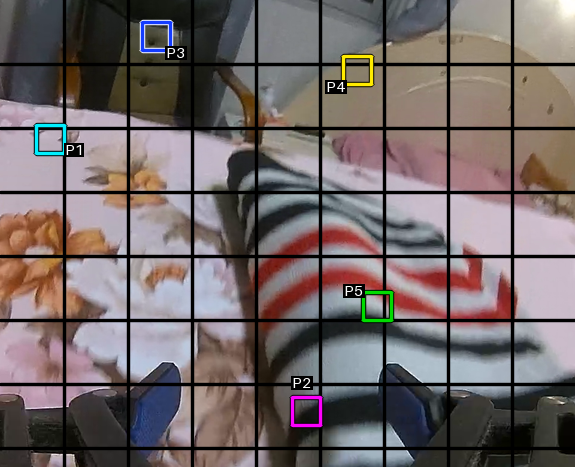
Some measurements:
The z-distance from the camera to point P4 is 171.9 cm.
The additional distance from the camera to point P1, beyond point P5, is 11.4 cm.
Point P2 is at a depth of 20.0 cm.
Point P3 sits 122.3 cm from the camera.
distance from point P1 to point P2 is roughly 32.6 cm
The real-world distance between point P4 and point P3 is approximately 83.6 cm.
